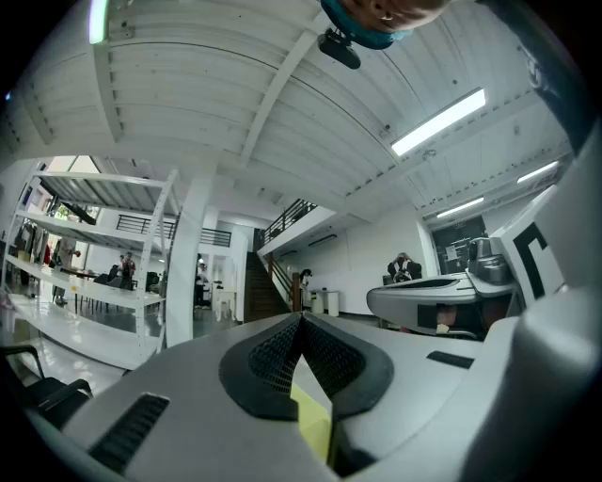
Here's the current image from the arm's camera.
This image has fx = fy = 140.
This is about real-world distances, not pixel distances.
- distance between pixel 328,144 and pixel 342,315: 3.63 m
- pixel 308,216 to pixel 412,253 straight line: 2.50 m
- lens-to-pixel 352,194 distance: 2.51 m
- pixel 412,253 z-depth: 2.47 m
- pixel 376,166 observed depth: 1.87 m
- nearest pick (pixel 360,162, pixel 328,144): pixel 328,144
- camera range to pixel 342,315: 3.31 m
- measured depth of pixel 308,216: 3.49 m
